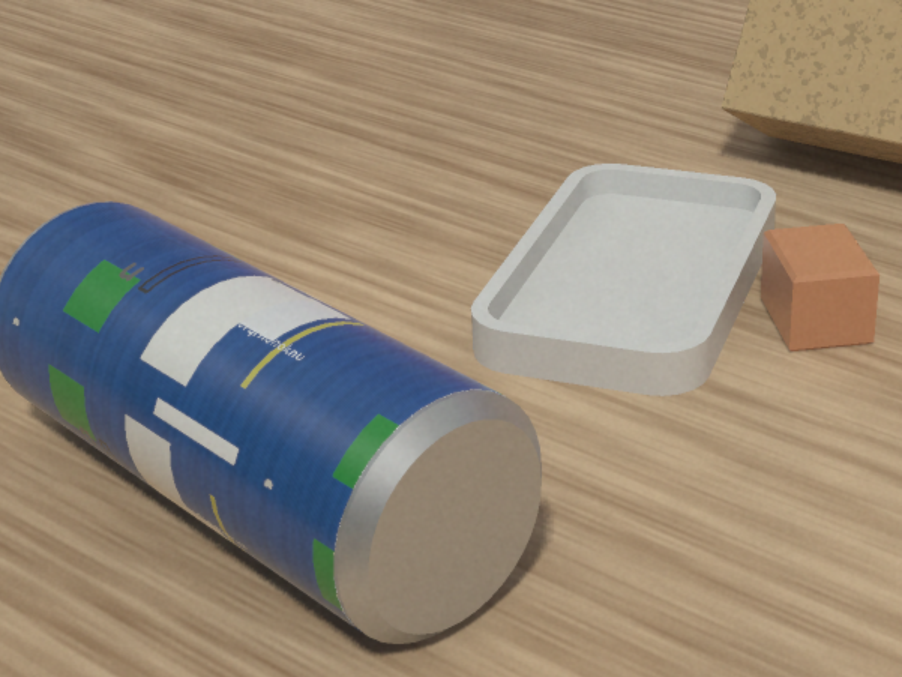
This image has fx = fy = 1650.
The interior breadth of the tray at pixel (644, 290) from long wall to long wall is 5.4 cm.
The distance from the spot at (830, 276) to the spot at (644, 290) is 5.5 cm.
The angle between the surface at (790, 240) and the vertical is 90 degrees.
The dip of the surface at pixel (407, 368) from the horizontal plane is 12 degrees.
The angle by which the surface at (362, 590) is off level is 87 degrees.
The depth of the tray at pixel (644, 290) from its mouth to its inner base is 0.8 cm.
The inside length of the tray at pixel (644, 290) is 9.7 cm.
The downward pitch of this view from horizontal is 30 degrees.
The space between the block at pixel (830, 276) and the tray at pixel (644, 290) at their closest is 0.4 cm.
